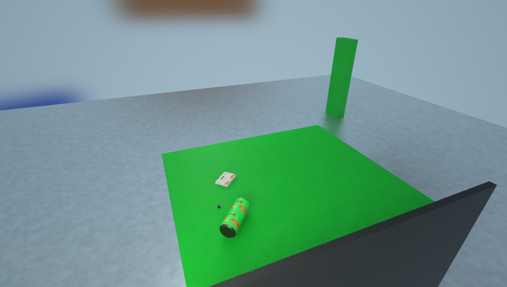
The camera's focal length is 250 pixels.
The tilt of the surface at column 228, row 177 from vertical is 89 degrees.
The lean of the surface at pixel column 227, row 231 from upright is 0 degrees.
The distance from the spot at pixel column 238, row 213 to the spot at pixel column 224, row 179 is 23.8 centimeters.
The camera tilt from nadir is 61 degrees.
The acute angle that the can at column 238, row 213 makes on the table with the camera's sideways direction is 71 degrees.
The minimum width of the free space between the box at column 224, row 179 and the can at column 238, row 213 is 12.0 centimeters.
